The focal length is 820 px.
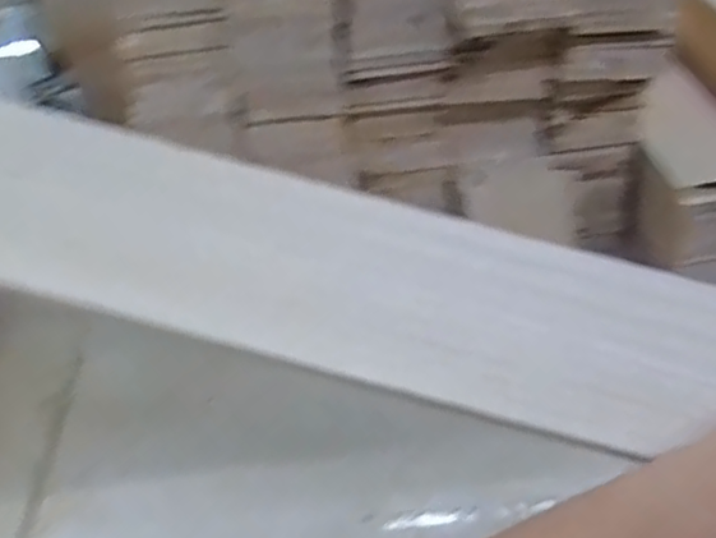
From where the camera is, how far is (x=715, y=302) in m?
0.31

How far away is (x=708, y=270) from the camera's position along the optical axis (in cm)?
64.5

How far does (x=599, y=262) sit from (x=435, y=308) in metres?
0.07

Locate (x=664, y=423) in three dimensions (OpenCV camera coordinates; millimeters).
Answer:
(109, 55, 287)

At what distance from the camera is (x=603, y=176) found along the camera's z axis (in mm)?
678

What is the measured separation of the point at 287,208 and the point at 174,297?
5.4cm

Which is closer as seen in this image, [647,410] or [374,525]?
[647,410]

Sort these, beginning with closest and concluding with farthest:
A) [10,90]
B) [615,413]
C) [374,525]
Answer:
[615,413]
[374,525]
[10,90]

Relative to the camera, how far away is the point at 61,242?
30.2 centimetres

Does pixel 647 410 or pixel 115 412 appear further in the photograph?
pixel 115 412

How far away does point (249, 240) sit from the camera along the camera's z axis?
310 millimetres

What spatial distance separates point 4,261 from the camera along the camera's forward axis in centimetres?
29.6

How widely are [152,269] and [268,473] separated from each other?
322mm

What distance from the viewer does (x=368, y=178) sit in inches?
26.01

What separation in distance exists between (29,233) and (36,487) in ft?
1.22

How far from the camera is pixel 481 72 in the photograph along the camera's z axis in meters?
0.60

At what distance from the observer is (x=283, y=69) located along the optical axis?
1.933ft

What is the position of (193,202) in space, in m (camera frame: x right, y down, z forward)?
(-0.062, -0.025, 0.314)

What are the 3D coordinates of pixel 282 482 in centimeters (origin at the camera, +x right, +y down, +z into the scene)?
(-5.3, 15.2, 58.3)

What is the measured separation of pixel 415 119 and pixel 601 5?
0.16 metres

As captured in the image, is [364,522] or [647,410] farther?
[364,522]

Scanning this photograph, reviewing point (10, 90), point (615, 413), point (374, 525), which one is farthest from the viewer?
point (10, 90)

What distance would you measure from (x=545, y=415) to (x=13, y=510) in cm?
45.6
